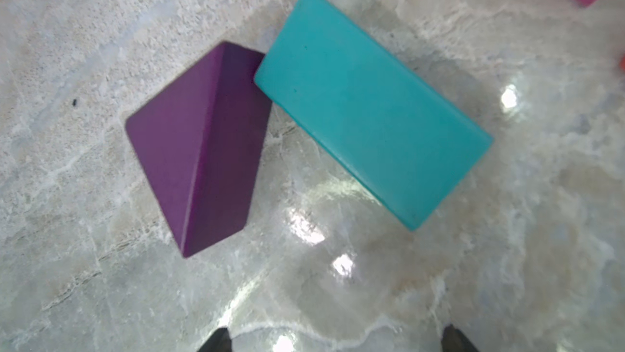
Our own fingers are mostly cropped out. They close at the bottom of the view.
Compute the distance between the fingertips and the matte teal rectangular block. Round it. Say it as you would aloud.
six centimetres
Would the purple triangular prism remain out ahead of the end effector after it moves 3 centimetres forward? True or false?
false
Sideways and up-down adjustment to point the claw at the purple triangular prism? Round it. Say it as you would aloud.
four centimetres to the left; five centimetres up
